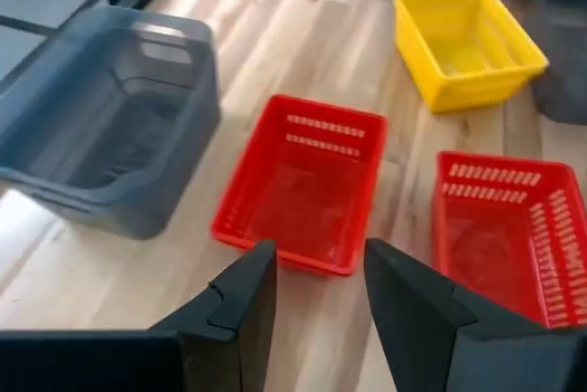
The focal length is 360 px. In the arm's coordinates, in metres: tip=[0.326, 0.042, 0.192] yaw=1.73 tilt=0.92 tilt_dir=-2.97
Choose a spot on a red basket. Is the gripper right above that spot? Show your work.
Red basket: pixel (297, 197)
Where the gripper would land: (310, 360)
Error right in the picture ≈ -0.009 m
Error up in the picture ≈ 0.145 m
Picture right, in the arm's axes = (cos(yaw), sin(yaw)) = (cos(1.73), sin(1.73)) = (-0.159, 0.987)
Picture up, in the arm's axes = (-sin(yaw), cos(yaw)) = (-0.987, -0.159)
Move = error right * picture right + error up * picture up = -0.009 * (-0.159, 0.987) + 0.145 * (-0.987, -0.159) = (-0.142, -0.032) m
New position = tip + move = (0.326, 0.042) + (-0.142, -0.032) = (0.184, 0.010) m
Distance to move = sqrt((-0.142)^2 + (-0.032)^2) = 0.146 m
Lined up (within 0.02 m)? 0.146 >= 0.02, so no
